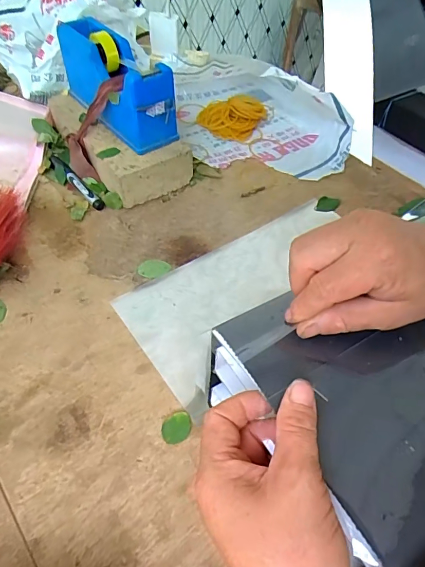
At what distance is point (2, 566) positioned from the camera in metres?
0.28

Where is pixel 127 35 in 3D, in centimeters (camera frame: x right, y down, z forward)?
(-13.9, -40.7, 65.1)

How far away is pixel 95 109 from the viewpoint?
52.5cm

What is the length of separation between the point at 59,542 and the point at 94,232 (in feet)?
1.11

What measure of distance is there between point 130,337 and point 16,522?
0.586 ft

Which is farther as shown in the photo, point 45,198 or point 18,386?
point 45,198

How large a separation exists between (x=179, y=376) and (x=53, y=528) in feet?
0.51

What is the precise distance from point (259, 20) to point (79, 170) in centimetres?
140.8

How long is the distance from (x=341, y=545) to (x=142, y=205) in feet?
1.51

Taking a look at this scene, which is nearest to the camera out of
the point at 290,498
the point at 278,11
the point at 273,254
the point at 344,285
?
the point at 290,498

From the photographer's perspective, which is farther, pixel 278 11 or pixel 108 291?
pixel 278 11

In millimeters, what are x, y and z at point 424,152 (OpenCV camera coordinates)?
(1024, -633, 1900)

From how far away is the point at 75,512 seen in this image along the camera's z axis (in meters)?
0.31

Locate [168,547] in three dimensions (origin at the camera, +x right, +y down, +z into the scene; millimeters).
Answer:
(-33, 198, 296)

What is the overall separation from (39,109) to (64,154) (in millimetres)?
87

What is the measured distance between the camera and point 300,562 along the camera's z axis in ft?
0.53

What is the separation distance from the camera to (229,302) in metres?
0.45

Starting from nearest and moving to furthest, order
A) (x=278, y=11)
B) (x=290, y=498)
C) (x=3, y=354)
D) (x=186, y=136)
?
(x=290, y=498)
(x=3, y=354)
(x=186, y=136)
(x=278, y=11)

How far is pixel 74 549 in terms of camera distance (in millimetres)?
292

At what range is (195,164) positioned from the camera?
0.60 meters

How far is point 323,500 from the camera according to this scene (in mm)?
178

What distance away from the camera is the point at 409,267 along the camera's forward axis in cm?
21.5

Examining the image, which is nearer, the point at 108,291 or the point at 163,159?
the point at 108,291
